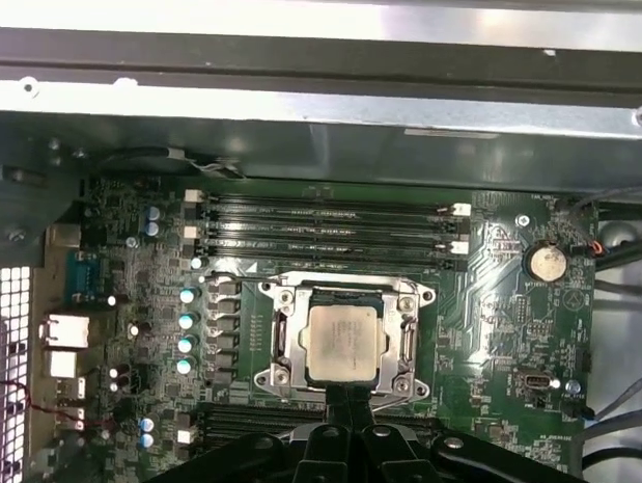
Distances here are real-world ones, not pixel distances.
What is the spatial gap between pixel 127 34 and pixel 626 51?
0.110 m

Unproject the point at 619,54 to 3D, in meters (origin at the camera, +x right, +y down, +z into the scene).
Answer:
(0.065, -0.040, 0.089)

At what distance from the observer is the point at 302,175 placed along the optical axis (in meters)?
0.228

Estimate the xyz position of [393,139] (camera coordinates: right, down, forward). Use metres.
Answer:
(0.026, -0.036, 0.146)

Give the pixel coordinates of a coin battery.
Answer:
(546,262)

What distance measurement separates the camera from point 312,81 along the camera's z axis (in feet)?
0.301

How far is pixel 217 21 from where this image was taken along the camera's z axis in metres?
0.092

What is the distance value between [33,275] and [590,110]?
0.246m

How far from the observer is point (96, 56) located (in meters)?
0.093

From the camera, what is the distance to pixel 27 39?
3.66 inches

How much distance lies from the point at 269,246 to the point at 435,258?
0.096 m

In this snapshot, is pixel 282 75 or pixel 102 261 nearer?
pixel 282 75

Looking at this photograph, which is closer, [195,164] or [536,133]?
[536,133]

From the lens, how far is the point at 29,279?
8.25 inches

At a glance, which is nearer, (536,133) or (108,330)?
(536,133)

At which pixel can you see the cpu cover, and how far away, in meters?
(294, 346), 0.234 meters

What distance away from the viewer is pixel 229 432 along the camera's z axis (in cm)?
23.9

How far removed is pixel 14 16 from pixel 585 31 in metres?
0.128

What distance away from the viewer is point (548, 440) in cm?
23.7
